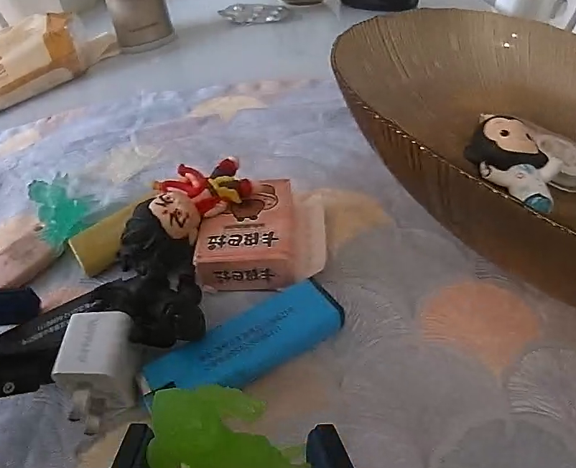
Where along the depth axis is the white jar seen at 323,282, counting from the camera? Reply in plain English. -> This image doesn't seem to have a white jar in it.
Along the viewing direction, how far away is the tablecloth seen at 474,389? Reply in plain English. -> 14.6 cm.
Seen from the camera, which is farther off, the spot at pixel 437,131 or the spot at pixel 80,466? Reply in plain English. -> The spot at pixel 437,131 sits farther back.
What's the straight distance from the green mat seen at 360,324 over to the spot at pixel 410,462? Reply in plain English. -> I can't spot any green mat.
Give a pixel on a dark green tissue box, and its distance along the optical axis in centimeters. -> I can't see the dark green tissue box here.
